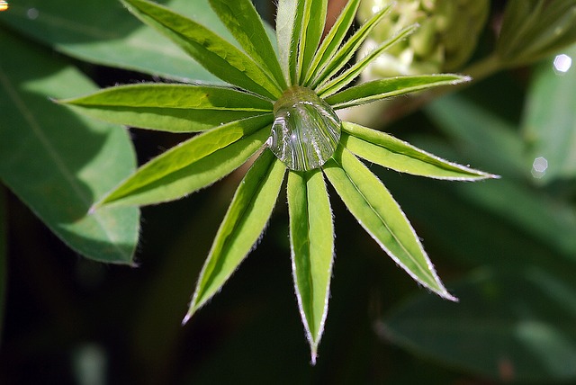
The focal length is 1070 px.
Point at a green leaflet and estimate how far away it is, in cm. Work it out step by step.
Position in the image: (169, 105)
Edge pixels: (59, 102), (270, 107)
Apparent size = sqrt((270 - 59)**2 + (107 - 102)**2) = 211 px
Physical size ~ 1.9 cm
Distance from the camera = focal length * physical size / apparent size = 1070 * 1.9 / 211 = 9.6 cm
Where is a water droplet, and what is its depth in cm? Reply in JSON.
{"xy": [303, 129], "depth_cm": 10.2}
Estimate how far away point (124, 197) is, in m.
0.096
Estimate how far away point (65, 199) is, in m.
0.122
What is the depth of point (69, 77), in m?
0.134
